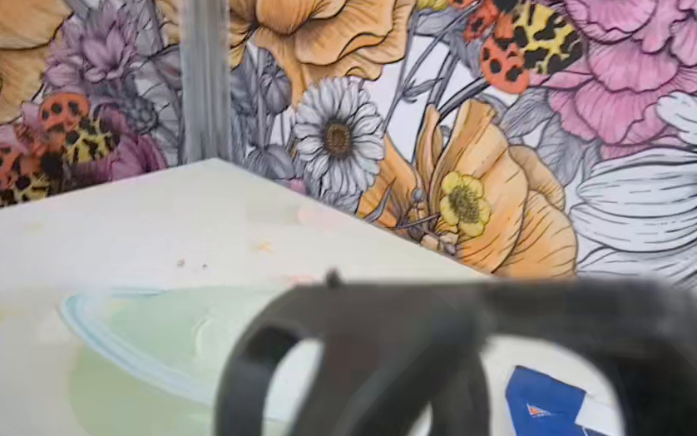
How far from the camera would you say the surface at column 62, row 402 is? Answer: approx. 324 mm
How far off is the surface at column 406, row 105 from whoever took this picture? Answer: approx. 596 mm
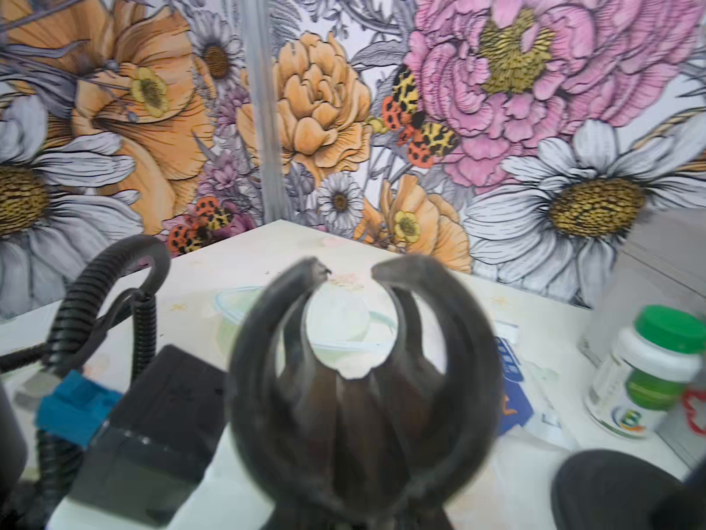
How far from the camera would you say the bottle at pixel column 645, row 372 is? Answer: approx. 222 mm
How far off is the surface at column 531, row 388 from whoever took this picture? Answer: approx. 255 mm
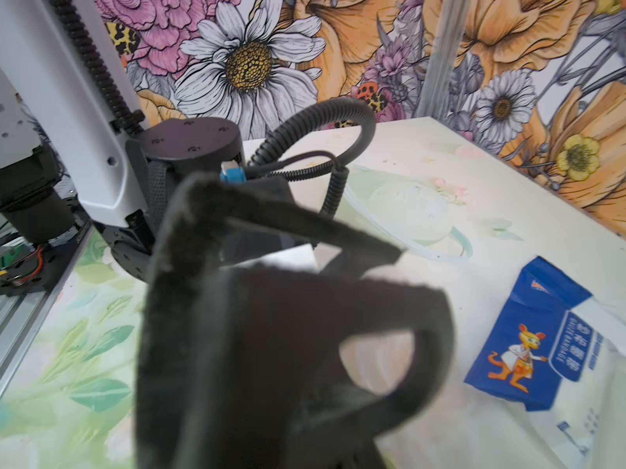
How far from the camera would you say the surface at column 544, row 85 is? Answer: approx. 461 mm
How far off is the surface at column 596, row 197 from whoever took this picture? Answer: approx. 412 mm
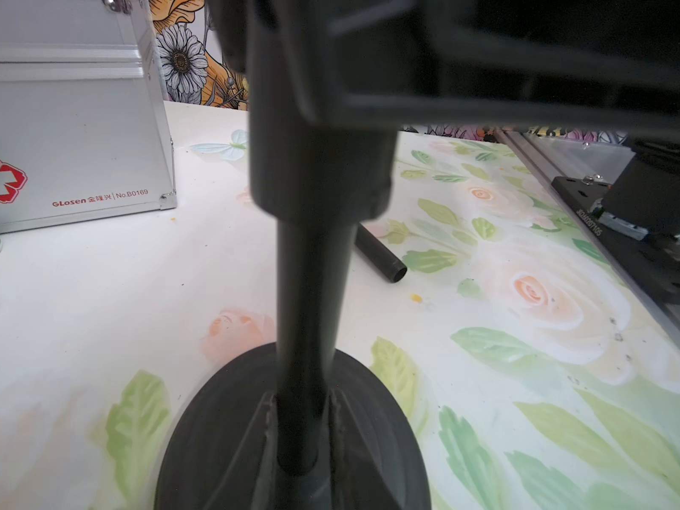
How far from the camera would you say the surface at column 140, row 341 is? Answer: approx. 166 mm
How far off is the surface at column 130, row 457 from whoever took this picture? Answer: approx. 125 mm
